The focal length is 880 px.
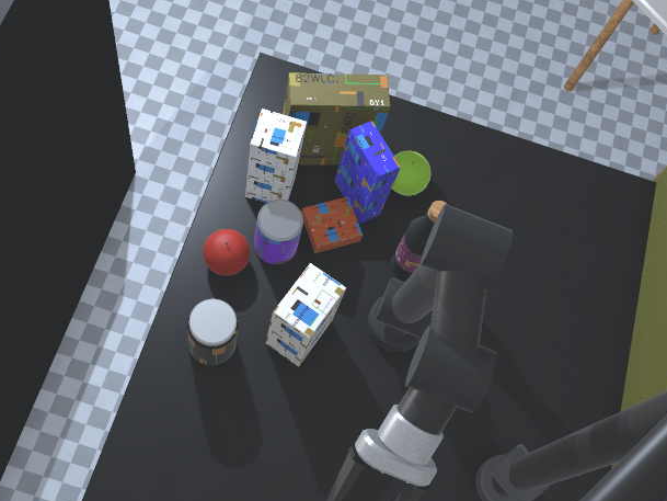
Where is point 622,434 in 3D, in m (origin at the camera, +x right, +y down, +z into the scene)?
(0.301, 0.192, 0.919)

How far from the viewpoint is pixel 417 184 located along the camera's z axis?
5.040ft

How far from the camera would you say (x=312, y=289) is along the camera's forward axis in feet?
4.327

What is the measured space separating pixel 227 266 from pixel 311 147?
10.31 inches

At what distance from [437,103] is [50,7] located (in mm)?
1358

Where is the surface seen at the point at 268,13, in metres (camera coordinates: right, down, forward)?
(-0.189, -0.690, 2.574)

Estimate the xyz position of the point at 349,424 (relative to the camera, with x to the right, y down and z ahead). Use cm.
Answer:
(2.6, 28.0, 141.9)

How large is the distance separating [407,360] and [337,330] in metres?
0.127

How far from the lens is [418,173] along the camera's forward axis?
1.530m

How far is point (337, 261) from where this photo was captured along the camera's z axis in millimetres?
1523

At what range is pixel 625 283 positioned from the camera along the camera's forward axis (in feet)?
5.192

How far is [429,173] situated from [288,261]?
0.293 metres

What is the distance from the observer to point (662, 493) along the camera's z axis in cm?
72.6

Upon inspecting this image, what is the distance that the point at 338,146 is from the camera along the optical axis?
1528 millimetres

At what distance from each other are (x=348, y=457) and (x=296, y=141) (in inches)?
21.86

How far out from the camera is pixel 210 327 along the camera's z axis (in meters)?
1.323

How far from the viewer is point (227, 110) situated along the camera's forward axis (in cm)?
243.5
